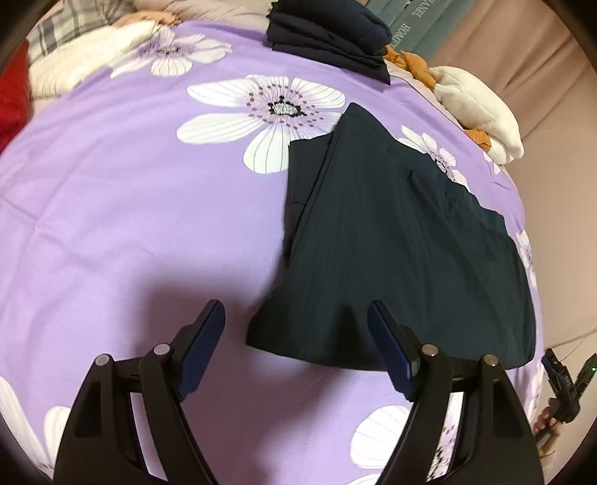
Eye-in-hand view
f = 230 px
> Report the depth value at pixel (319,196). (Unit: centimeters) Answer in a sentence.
From where the picture was taken, pixel (319,196) is about 18.0 cm away.
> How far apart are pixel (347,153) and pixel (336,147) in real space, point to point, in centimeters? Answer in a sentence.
Measured point to point, pixel (347,153) and pixel (336,147) are 1.3 cm apart.
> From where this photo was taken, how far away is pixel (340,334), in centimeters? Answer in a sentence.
Pixel (340,334) lies at roughly 14.6 cm from the camera.
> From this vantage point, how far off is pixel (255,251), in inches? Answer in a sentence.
Relative to the camera, pixel (255,251) sits at a depth of 6.4 in.
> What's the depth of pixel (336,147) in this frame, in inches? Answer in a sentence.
The depth of pixel (336,147) is 8.4 in.
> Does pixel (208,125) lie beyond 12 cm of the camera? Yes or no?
Yes
